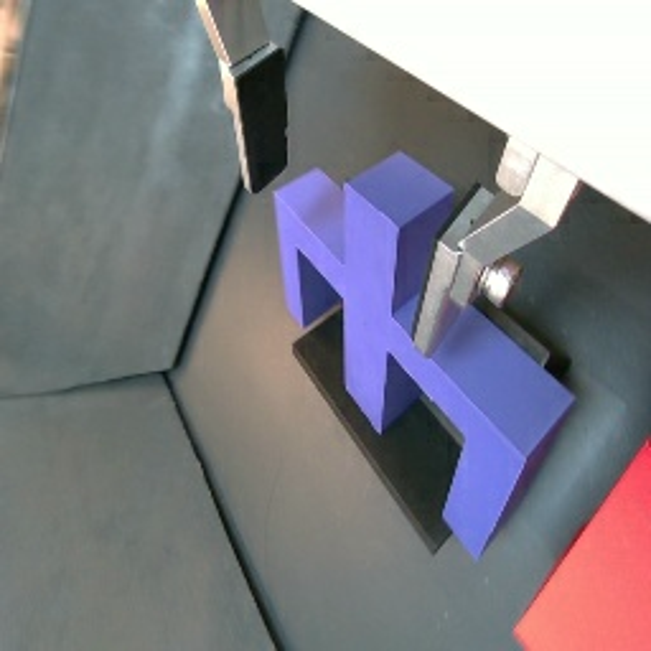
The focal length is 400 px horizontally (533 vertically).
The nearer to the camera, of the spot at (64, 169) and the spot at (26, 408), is the spot at (64, 169).
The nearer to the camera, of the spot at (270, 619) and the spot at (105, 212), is the spot at (270, 619).
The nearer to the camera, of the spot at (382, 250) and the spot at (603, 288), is the spot at (382, 250).
